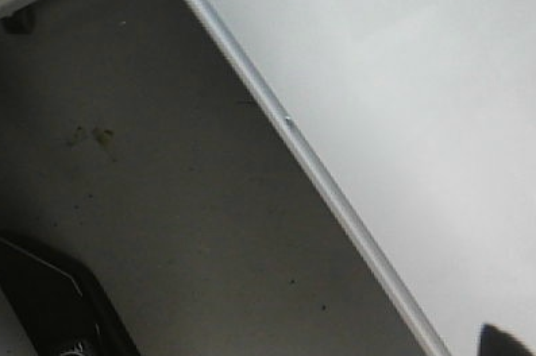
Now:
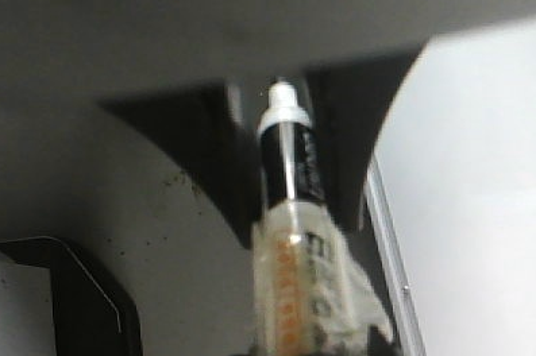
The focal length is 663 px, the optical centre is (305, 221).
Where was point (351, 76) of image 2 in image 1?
out of view
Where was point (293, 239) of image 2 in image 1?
moved
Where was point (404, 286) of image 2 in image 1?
[285, 117]
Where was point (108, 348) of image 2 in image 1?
[76, 312]
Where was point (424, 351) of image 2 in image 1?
[321, 165]
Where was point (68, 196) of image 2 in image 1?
out of view
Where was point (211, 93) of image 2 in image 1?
moved
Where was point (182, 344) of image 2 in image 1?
[148, 285]
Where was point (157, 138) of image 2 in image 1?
moved
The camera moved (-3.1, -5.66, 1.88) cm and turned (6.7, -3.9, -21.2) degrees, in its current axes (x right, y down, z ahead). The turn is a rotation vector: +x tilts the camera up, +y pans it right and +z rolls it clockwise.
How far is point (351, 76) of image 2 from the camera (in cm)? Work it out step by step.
Match in image 1: out of view, so can't triangulate
Estimated depth ≈ 12.0 cm
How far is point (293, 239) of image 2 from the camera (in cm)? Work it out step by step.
Match in image 1: it moved, so can't triangulate
Estimated depth ≈ 13.9 cm
